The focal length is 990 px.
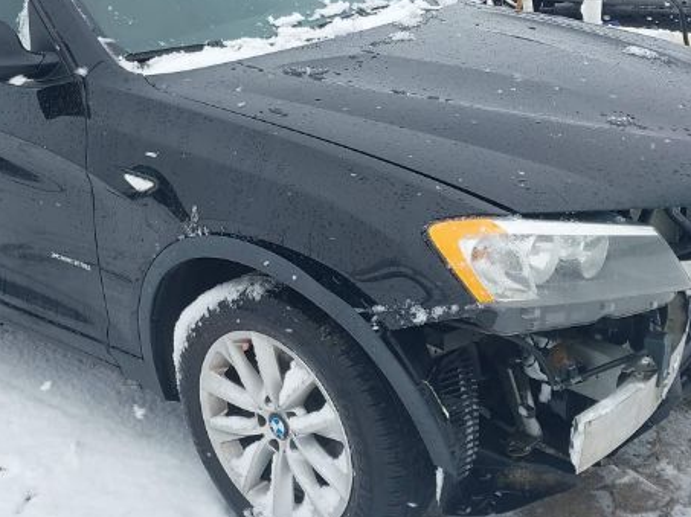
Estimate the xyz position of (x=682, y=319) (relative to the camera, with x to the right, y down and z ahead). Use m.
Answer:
(0.85, 0.15, 2.62)

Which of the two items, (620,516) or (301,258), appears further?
(620,516)

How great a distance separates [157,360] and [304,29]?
3.72ft

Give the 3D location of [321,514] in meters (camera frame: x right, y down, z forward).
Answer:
(-0.07, 0.65, 2.58)

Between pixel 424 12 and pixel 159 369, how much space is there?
1561 mm

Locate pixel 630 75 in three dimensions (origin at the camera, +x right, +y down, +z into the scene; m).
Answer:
(0.81, -0.52, 2.87)

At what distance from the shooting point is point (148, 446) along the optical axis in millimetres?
3219

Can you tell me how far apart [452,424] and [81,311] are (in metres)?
1.25

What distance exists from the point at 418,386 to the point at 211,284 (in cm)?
74

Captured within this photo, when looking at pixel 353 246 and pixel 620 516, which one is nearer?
pixel 353 246

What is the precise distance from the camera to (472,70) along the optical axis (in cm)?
280

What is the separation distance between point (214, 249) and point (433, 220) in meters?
0.61

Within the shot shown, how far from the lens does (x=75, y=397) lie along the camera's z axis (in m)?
3.52

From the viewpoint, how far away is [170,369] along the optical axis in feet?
9.38

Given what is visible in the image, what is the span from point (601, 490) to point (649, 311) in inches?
27.0

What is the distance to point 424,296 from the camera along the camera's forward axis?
2.17 meters

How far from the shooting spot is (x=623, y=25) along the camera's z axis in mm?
9573

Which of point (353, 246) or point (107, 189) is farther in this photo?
point (107, 189)

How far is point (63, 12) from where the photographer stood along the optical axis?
2.80 meters

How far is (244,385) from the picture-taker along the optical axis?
260 centimetres

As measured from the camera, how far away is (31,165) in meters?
2.90
